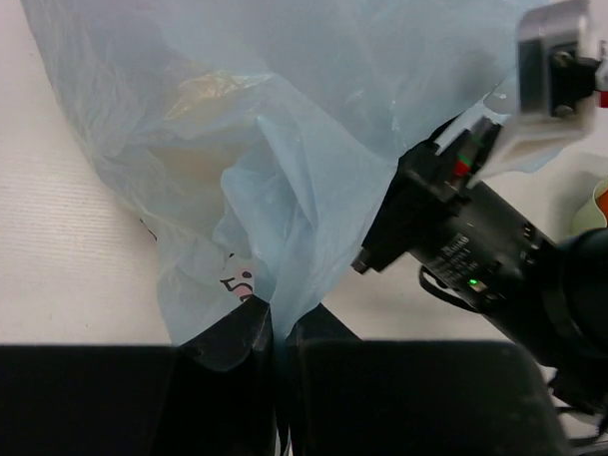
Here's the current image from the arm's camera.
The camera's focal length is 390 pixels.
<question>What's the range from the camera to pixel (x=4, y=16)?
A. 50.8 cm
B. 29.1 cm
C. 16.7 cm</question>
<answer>B. 29.1 cm</answer>
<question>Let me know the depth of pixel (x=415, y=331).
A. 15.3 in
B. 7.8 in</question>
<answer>A. 15.3 in</answer>
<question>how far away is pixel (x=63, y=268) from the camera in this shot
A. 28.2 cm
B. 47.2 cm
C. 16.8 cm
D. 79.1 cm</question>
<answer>A. 28.2 cm</answer>
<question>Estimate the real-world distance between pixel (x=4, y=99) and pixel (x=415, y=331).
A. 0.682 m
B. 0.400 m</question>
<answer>B. 0.400 m</answer>
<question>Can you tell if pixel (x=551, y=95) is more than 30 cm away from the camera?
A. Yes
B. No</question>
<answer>B. No</answer>
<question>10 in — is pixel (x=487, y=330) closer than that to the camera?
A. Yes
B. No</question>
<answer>B. No</answer>
